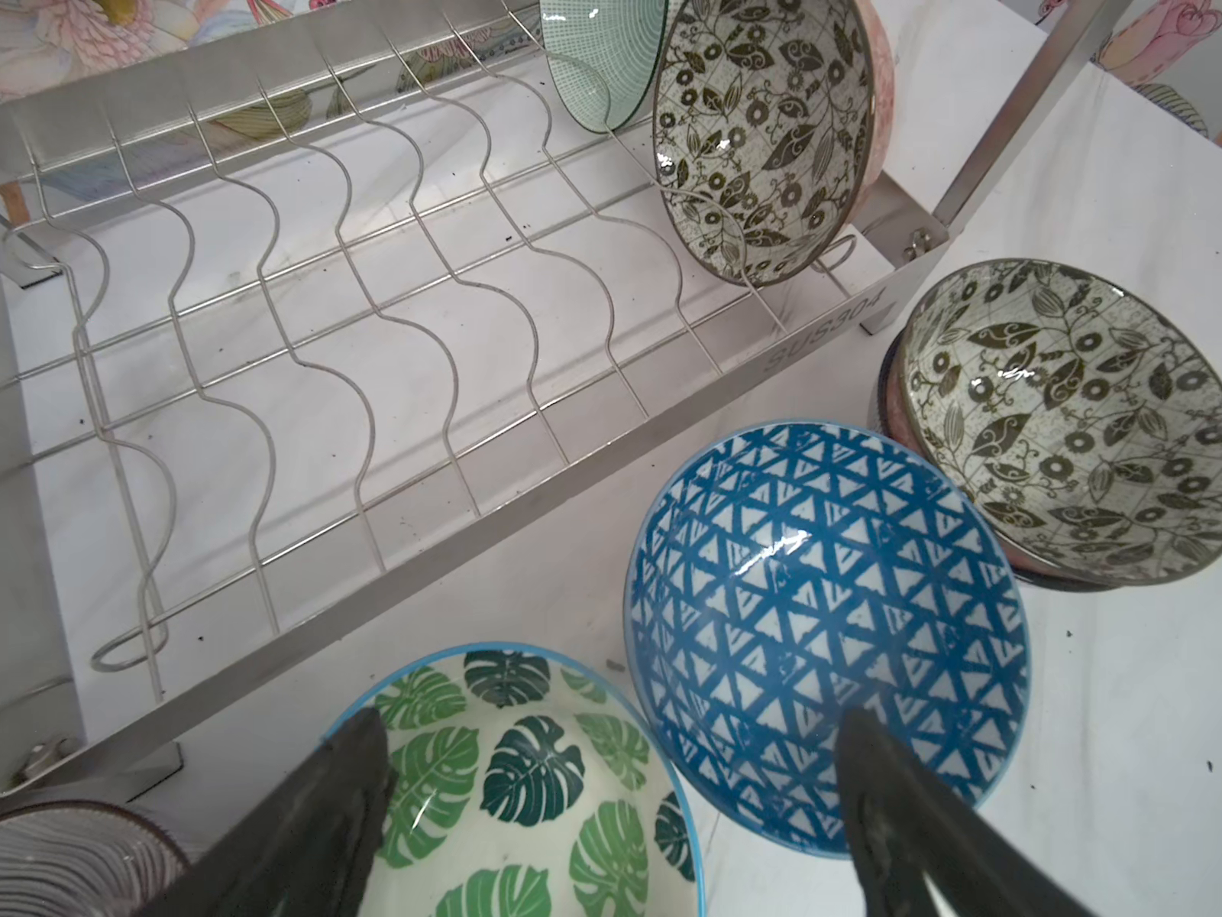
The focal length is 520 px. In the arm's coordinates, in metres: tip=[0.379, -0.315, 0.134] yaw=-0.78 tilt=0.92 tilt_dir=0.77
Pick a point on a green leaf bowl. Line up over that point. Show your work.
Green leaf bowl: pixel (540, 813)
Where the gripper would land: (601, 732)
Offset right in the image: about -0.021 m
Offset up in the image: about -0.024 m
Image right, in the arm's axes = (cos(yaw), sin(yaw)) = (cos(-0.78), sin(-0.78)) = (0.711, -0.703)
Image up, in the arm's axes = (-sin(yaw), cos(yaw)) = (0.703, 0.711)
Move = offset right * image right + offset up * image up = -0.021 * (0.711, -0.703) + (-0.024) * (0.703, 0.711) = (-0.032, -0.002) m
Target = tip + move = (0.379, -0.315) + (-0.032, -0.002) = (0.347, -0.317) m
Distance to move = sqrt((-0.032)^2 + (-0.002)^2) = 0.032 m
Lined up to begin with (within 0.02 m)? 0.032 >= 0.02, so no
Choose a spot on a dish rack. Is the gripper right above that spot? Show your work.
Dish rack: pixel (372, 316)
Where the gripper would land: (601, 732)
Offset right in the image: about -0.119 m
Offset up in the image: about 0.180 m
Image right, in the arm's axes = (cos(yaw), sin(yaw)) = (cos(-0.78), sin(-0.78)) = (0.711, -0.703)
Image up, in the arm's axes = (-sin(yaw), cos(yaw)) = (0.703, 0.711)
Move = offset right * image right + offset up * image up = -0.119 * (0.711, -0.703) + 0.180 * (0.703, 0.711) = (0.042, 0.212) m
Target = tip + move = (0.379, -0.315) + (0.042, 0.212) = (0.421, -0.103) m
Distance to move = sqrt(0.042^2 + 0.212^2) = 0.216 m
Lined up (within 0.02 m)? 0.216 >= 0.02, so no
